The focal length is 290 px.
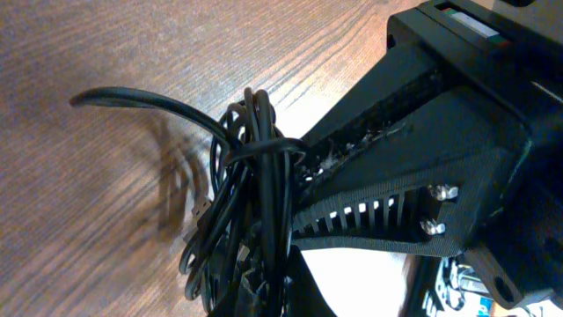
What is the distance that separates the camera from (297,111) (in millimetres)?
248

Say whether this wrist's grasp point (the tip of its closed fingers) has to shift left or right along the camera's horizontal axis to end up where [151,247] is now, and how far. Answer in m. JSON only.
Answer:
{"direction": "left", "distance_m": 0.071}

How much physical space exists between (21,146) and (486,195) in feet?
0.58

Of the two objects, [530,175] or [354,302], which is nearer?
[530,175]

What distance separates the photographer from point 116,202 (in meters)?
0.15

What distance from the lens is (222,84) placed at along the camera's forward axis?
0.643 feet

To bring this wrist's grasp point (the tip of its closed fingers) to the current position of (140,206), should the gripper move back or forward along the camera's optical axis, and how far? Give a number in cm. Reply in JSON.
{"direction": "forward", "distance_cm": 5.9}

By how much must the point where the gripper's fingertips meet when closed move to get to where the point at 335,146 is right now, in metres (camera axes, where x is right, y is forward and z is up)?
(0.018, -0.006, 0.038)

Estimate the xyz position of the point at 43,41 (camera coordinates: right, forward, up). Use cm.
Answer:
(-10.9, 12.9, 5.4)

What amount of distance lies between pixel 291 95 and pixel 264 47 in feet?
0.15

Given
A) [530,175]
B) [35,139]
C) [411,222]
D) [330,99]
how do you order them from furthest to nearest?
[330,99], [35,139], [411,222], [530,175]

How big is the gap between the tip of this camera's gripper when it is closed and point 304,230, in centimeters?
1.3

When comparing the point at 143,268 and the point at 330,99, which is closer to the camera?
the point at 143,268

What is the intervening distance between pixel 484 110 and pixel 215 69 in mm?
163

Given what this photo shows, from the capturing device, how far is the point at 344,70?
0.30 m

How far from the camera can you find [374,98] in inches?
3.39

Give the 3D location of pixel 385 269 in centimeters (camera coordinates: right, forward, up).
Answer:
(12.5, 34.4, -13.3)

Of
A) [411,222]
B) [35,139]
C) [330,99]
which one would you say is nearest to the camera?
[411,222]

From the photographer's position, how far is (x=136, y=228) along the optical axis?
15.2 cm

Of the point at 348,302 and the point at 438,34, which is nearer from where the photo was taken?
the point at 438,34

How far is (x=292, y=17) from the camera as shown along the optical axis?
0.823 ft

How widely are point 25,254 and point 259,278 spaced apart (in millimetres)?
117

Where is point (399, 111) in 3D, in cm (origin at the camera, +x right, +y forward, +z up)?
(3.5, 8.5, 1.4)

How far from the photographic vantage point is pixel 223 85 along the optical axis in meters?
0.20

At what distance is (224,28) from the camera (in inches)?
7.87

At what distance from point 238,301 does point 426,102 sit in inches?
2.90

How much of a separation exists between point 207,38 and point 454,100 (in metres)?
0.16
